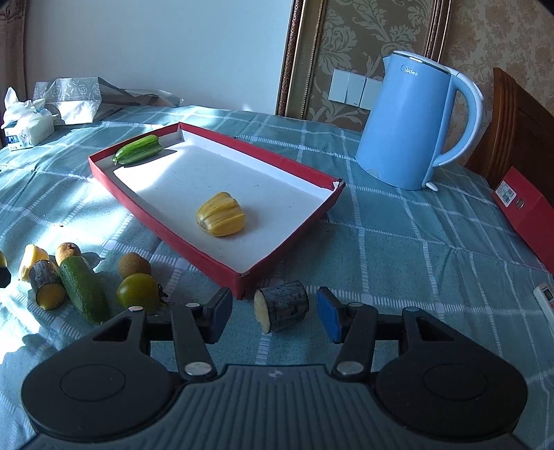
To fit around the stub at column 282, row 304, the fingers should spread 1.7 inches.
